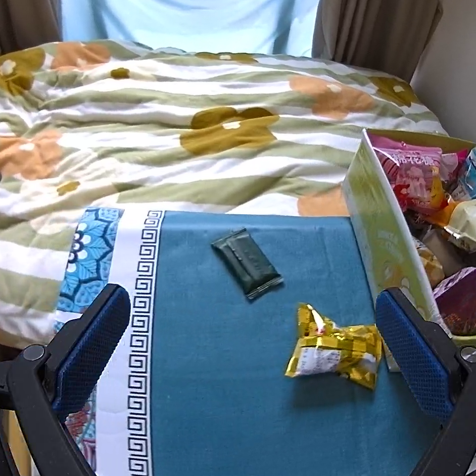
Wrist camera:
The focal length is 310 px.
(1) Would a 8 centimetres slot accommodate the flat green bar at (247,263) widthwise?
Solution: Yep.
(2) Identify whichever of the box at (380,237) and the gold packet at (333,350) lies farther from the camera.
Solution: The box.
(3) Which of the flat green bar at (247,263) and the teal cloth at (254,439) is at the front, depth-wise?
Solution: The teal cloth.
